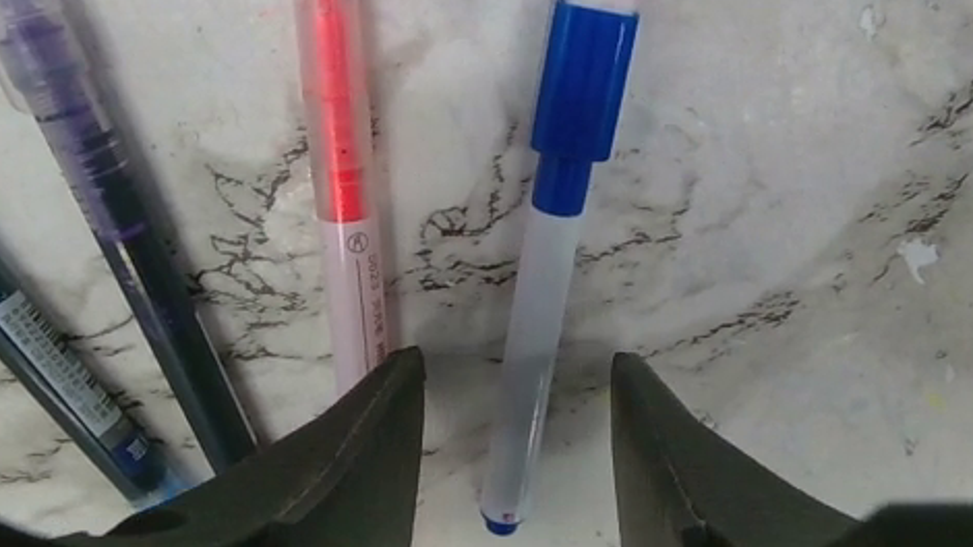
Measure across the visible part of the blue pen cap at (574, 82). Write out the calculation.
True size ≈ 1.2 cm
Edge pixels: (543, 77), (621, 91)
Size in the image = √((621 - 543)² + (91 - 77)²) = 79 px
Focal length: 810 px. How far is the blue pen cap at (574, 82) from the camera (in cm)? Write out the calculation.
Distance = focal length × true size / size in the image = 810 × 1.2 / 79 = 12.3 cm
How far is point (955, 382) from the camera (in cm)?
15.9
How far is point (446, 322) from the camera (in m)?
0.151
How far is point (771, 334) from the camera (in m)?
0.153
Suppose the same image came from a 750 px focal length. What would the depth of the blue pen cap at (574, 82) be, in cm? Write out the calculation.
Distance = focal length × true size / size in the image = 750 × 1.2 / 79 = 11.4 cm
